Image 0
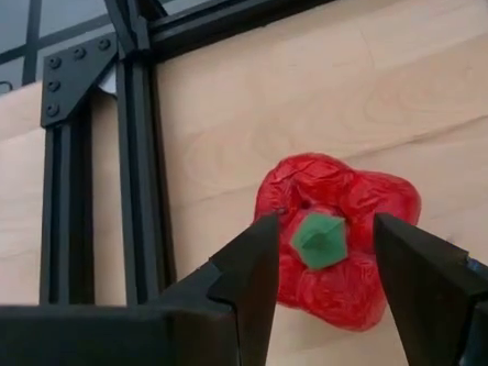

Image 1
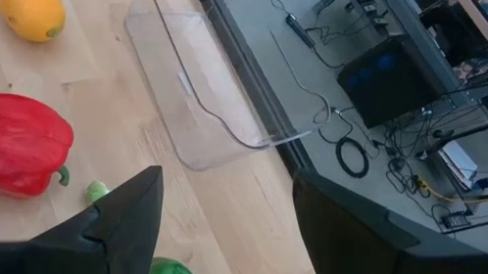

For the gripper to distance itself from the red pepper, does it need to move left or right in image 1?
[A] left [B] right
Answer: [B]
